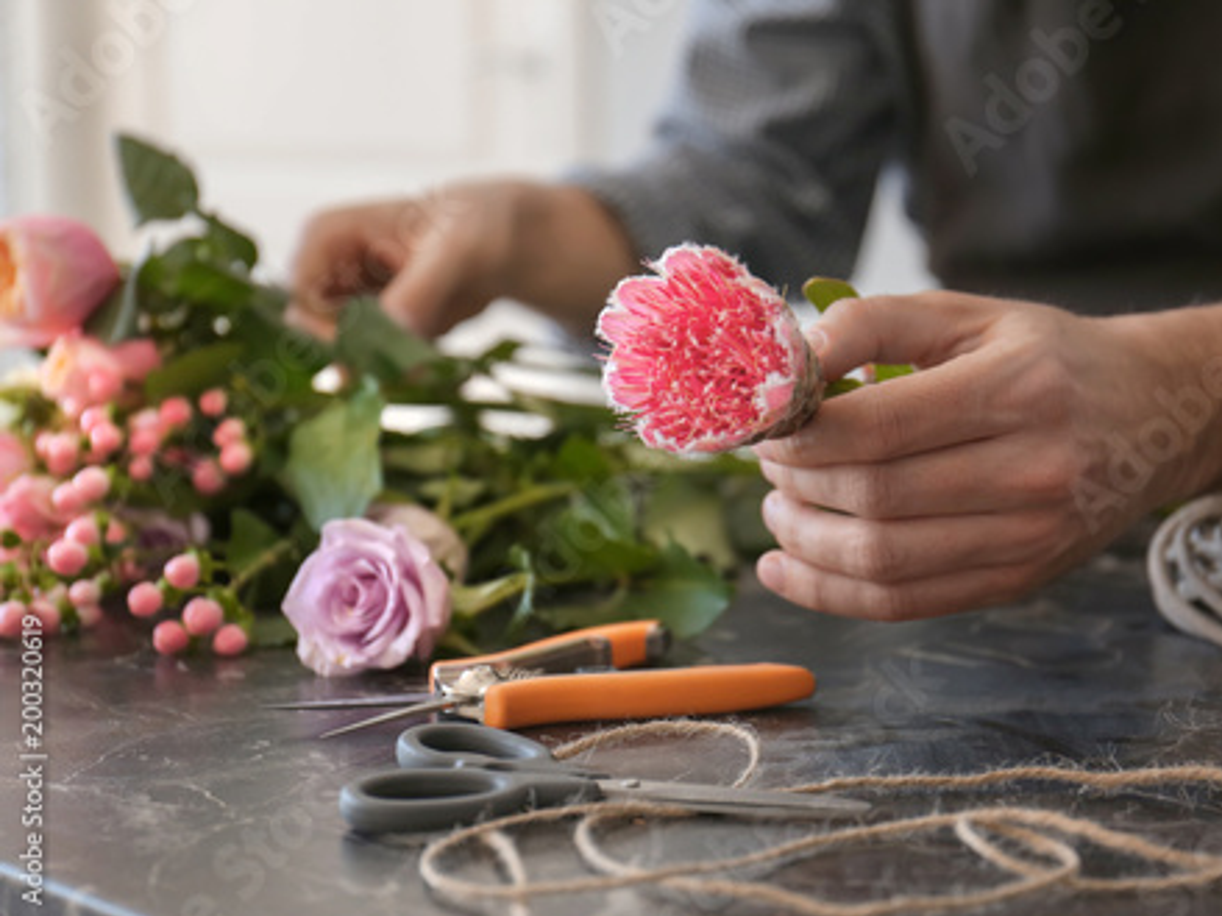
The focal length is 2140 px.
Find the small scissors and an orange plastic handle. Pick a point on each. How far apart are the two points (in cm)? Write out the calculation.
Small scissors: pixel (530, 778), depth ≈ 61.5 cm
Orange plastic handle: pixel (644, 694), depth ≈ 70.0 cm
Difference in the image plane ≈ 3.4 cm
Depth difference = 70.0 − 61.5 = 8.5 cm
Straight-line distance = √(difference in the image plane² + depth difference²) = √(3.4² + 8.5²) = 9.2 cm
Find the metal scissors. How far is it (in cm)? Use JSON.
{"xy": [580, 689], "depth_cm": 69.5}
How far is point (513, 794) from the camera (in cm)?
60.8
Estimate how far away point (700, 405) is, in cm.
64.1
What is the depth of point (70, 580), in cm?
81.5
